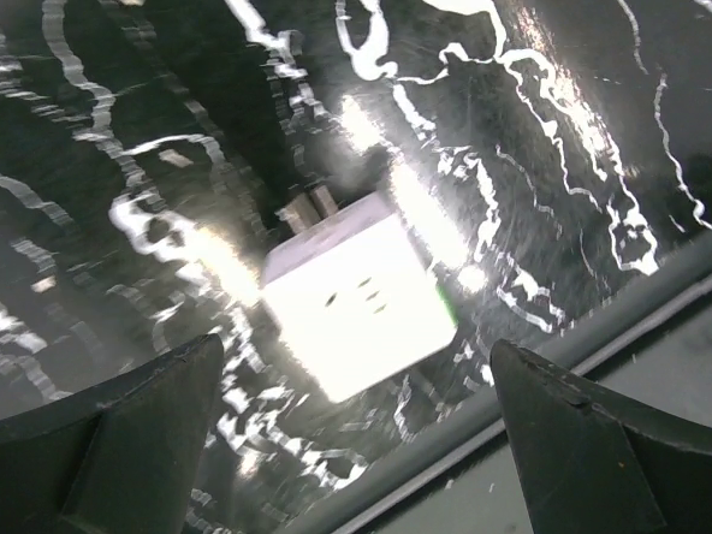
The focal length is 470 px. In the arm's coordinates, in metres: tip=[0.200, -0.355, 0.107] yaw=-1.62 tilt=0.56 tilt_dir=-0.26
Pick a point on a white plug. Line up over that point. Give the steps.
White plug: pixel (350, 292)
Where the gripper would land: (347, 311)
Offset right in the image ≈ 0.002 m
Offset up in the image ≈ 0.008 m
Image right, in the arm's axes = (cos(yaw), sin(yaw)) = (cos(-1.62), sin(-1.62)) = (-0.049, -0.999)
Image up, in the arm's axes = (-sin(yaw), cos(yaw)) = (0.999, -0.049)
Move = offset right · image right + offset up · image up = 0.002 · (-0.049, -0.999) + 0.008 · (0.999, -0.049) = (0.008, -0.002) m
New position = tip + move = (0.200, -0.355) + (0.008, -0.002) = (0.208, -0.357) m
Length of the move = √(0.008² + (-0.002)²) = 0.008 m
Lined up before moving (within 0.02 m)? 0.008 < 0.02, so yes
